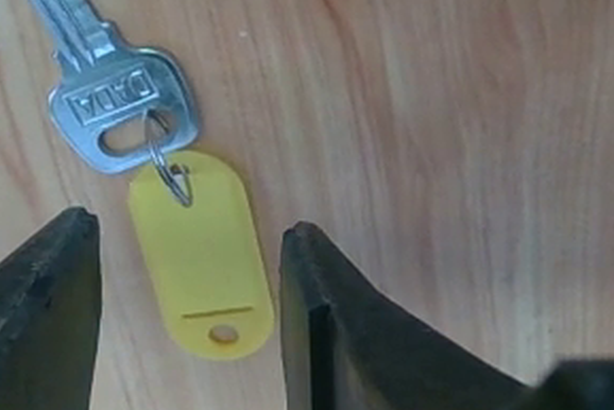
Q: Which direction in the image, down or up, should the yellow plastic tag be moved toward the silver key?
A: up
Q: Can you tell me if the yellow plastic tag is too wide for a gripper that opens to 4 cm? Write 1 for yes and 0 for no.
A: 0
